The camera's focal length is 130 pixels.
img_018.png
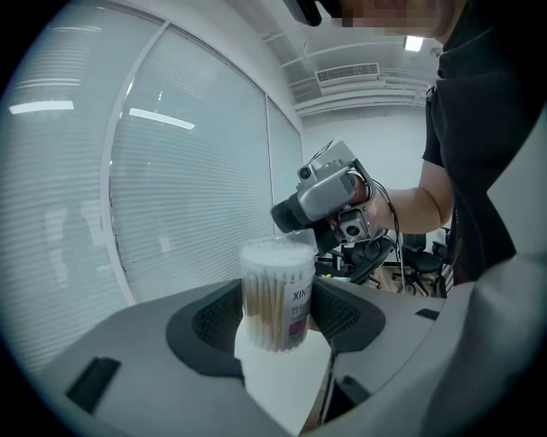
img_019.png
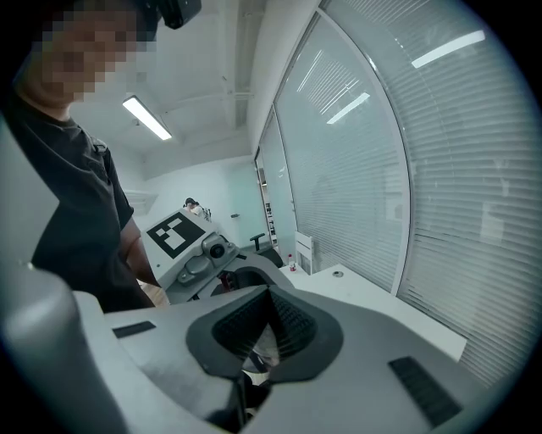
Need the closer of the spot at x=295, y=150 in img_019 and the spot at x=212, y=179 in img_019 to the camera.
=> the spot at x=295, y=150 in img_019
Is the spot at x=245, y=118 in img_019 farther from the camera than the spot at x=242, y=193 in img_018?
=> yep
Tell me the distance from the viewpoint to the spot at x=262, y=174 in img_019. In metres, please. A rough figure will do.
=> 2.97 metres
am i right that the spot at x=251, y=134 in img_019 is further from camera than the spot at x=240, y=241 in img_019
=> nope
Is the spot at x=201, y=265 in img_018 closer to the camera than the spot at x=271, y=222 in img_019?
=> yep
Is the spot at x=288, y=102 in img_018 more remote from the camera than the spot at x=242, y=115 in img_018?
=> yep
